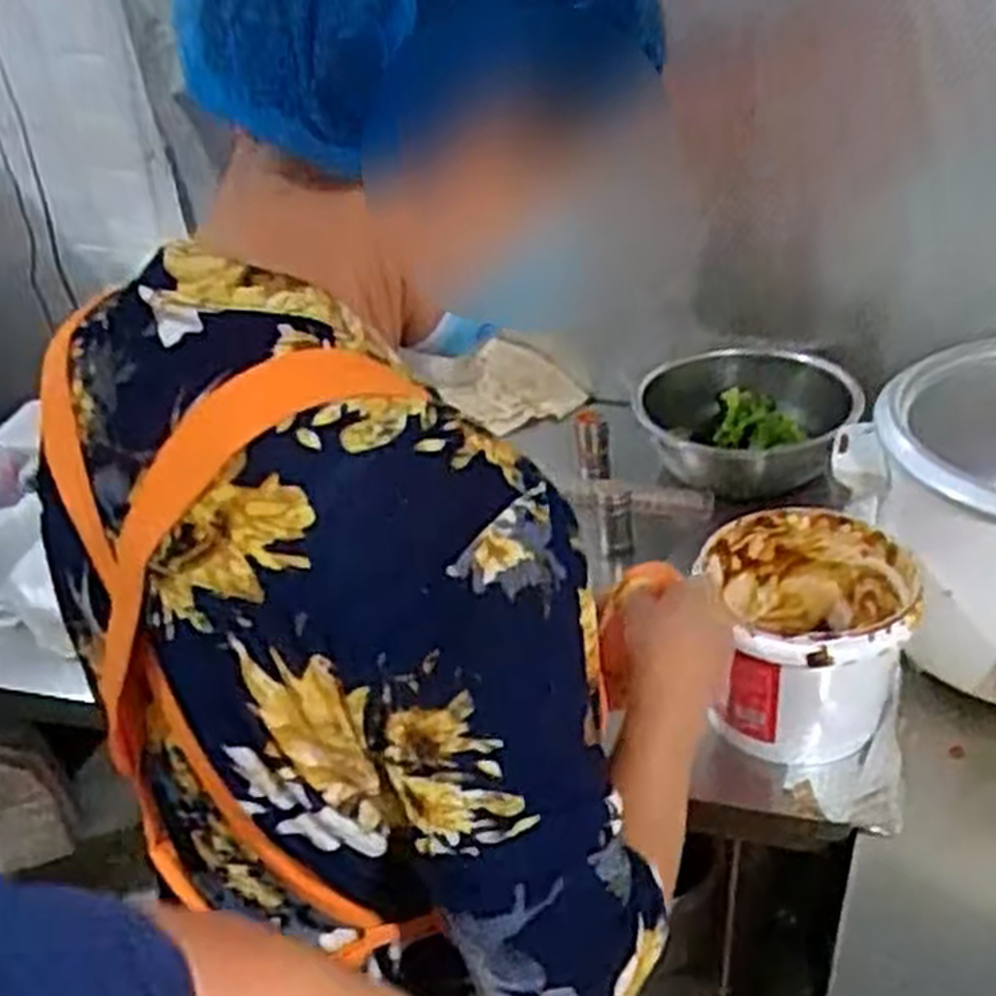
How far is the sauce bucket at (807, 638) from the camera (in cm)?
89.4
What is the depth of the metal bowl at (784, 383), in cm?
122.5
